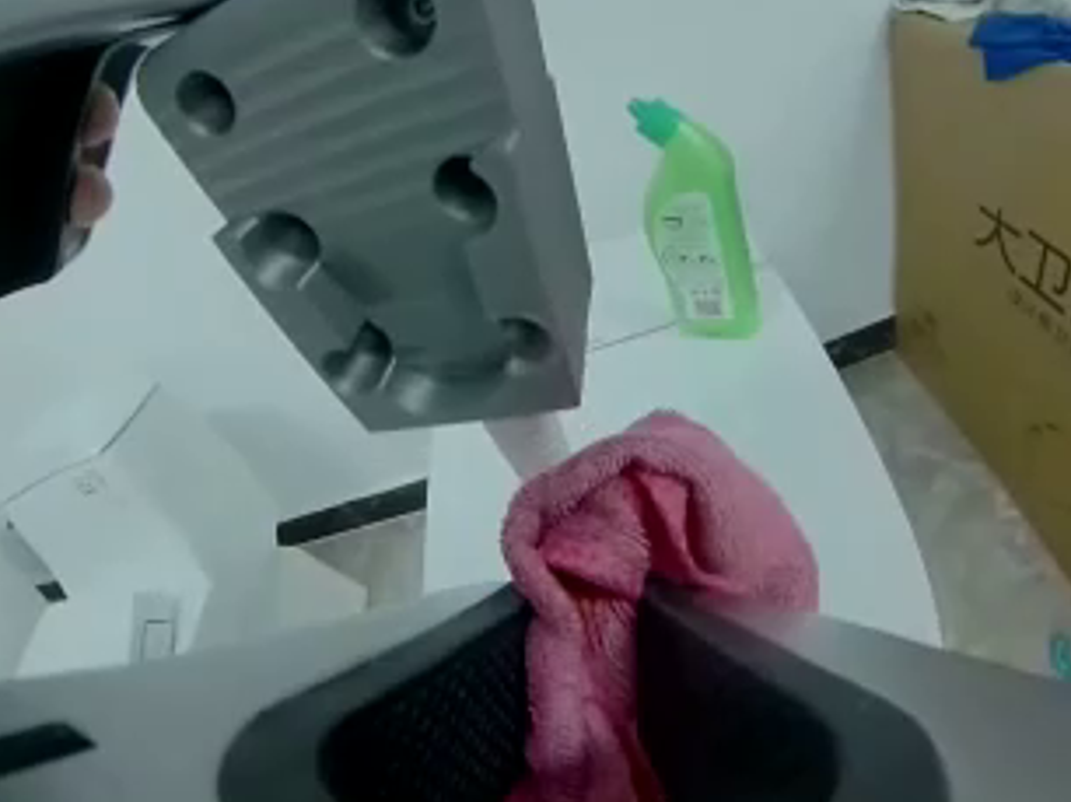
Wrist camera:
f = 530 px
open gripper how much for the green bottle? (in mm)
roughly 80 mm
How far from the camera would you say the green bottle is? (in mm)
roughly 406 mm
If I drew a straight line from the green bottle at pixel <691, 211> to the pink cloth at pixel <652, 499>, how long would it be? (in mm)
roughly 340 mm
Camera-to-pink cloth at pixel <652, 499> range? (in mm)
roughly 99 mm
